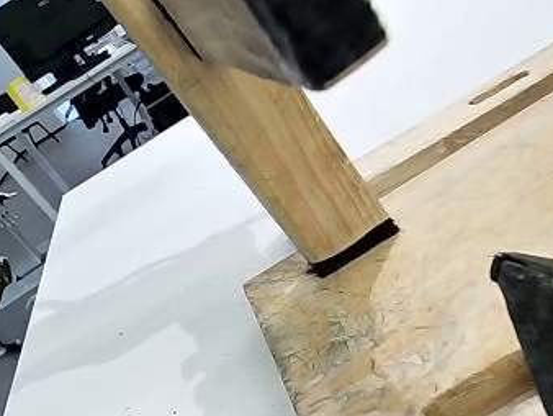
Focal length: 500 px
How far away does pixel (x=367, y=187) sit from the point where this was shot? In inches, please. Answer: Looks like 8.0 in.
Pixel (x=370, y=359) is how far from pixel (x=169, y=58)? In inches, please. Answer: About 4.9 in apart.
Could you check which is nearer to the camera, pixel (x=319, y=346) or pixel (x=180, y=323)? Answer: Pixel (x=319, y=346).
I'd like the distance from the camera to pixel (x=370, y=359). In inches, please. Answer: Approximately 6.2 in.
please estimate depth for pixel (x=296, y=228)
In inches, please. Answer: I'd estimate 7.9 in.
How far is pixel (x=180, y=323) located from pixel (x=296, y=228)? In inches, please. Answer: Around 4.2 in.
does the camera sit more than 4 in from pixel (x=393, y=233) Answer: yes
